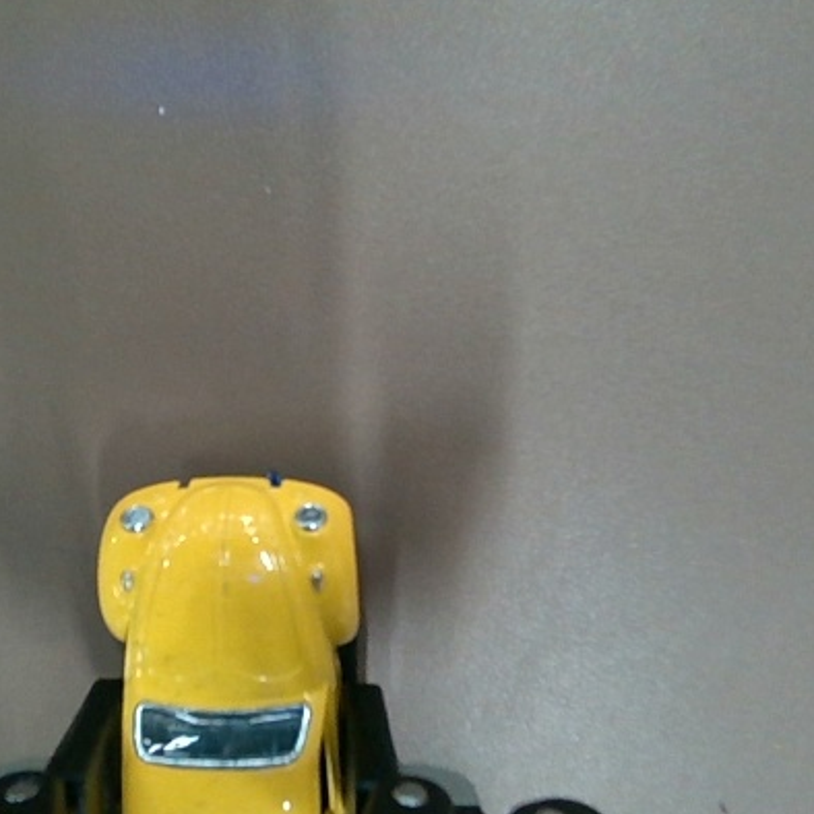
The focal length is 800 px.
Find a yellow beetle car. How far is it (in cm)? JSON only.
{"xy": [228, 577], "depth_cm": 13.4}
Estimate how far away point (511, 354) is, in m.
0.142
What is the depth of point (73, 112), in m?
0.139
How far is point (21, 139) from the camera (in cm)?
14.1
